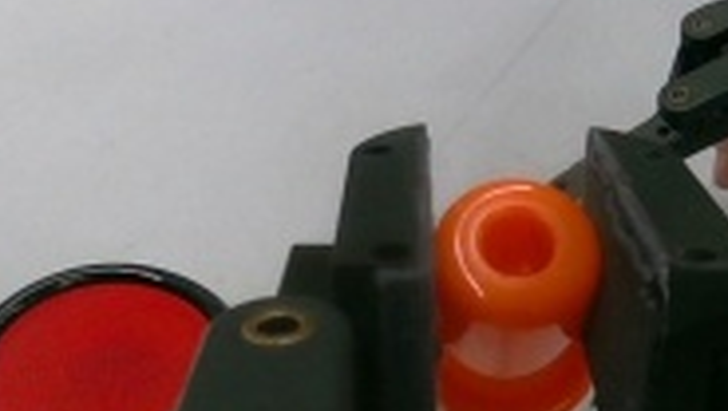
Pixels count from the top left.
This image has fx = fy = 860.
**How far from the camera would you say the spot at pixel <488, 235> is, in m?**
about 0.098 m

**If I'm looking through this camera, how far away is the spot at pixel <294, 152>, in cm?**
about 29.4 cm

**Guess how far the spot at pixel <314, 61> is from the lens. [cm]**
about 33.2 cm

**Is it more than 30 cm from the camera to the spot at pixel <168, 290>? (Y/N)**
N

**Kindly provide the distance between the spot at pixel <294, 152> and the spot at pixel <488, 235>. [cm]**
about 20.1 cm

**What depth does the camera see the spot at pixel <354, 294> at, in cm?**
about 7.9 cm

